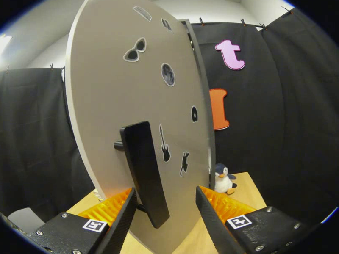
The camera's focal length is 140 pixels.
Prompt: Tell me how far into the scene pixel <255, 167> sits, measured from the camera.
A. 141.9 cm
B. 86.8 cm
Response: B

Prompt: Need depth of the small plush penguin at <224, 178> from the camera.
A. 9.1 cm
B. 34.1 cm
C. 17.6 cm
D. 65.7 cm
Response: D

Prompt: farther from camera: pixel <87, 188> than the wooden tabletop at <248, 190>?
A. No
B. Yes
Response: B

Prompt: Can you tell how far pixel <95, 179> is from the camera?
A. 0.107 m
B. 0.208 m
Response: A

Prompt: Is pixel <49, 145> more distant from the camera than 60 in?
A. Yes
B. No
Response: B

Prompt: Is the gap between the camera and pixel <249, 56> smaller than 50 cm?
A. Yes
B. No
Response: B

